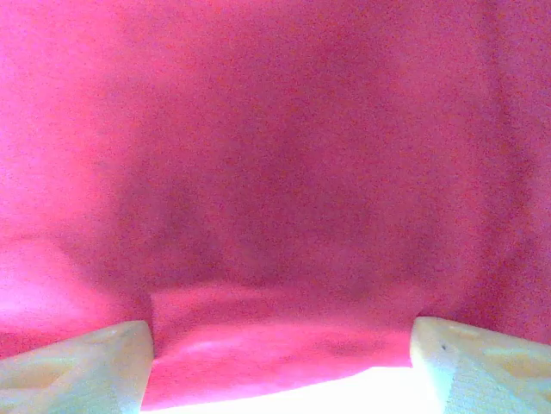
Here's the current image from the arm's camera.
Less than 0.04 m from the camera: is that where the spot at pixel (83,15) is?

No

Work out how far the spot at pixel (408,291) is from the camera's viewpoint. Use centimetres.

8.9 cm

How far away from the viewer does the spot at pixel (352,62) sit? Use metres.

0.078 m

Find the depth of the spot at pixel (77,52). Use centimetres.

7.6 cm

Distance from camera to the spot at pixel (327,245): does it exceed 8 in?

No

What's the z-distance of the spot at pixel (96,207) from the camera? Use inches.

3.4 in

